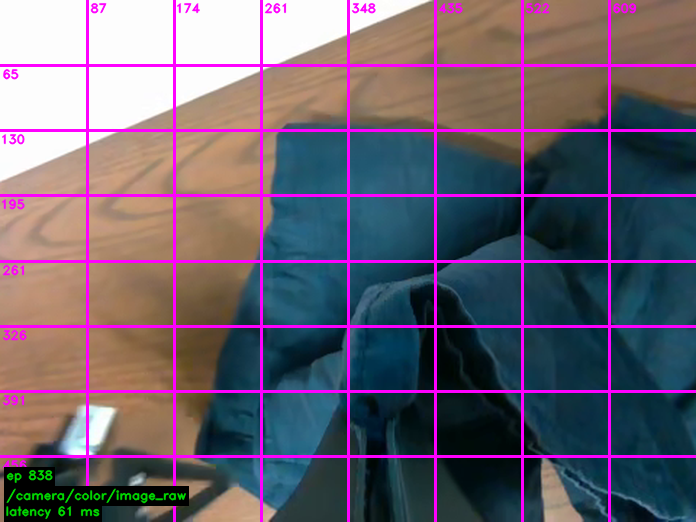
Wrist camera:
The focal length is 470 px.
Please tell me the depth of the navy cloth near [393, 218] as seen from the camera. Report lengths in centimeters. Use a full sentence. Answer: From the viewpoint of this photo, the navy cloth near [393, 218] is 46.1 centimetres away.
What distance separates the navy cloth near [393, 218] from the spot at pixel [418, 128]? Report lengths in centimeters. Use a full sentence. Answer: The vector from the navy cloth near [393, 218] to the spot at pixel [418, 128] has a length of 10.0 centimetres.
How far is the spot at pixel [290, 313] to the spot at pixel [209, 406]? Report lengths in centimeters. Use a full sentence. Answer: The estimated distance from the spot at pixel [209, 406] to the spot at pixel [290, 313] is 12.5 centimetres.
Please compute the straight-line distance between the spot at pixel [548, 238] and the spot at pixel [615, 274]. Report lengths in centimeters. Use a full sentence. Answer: The vector from the spot at pixel [548, 238] to the spot at pixel [615, 274] has a length of 6.0 centimetres.
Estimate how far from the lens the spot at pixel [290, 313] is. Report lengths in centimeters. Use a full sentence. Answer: Along the camera's viewing axis, the spot at pixel [290, 313] is 47.1 centimetres out.
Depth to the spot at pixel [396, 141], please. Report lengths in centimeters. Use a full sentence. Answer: The estimated depth of the spot at pixel [396, 141] from the camera is 47.3 centimetres.
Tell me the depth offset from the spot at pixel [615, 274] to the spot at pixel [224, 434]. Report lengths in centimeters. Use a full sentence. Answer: From the camera, the spot at pixel [224, 434] is more distant than the spot at pixel [615, 274] by 9.4 centimetres.
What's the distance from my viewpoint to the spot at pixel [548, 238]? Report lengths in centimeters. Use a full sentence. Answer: Seen from the camera, the spot at pixel [548, 238] lies at a depth of 39.7 centimetres.
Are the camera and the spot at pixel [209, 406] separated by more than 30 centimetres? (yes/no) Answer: yes
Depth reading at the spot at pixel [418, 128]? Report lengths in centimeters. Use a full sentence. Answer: The photo places the spot at pixel [418, 128] at a depth of 48.0 centimetres.
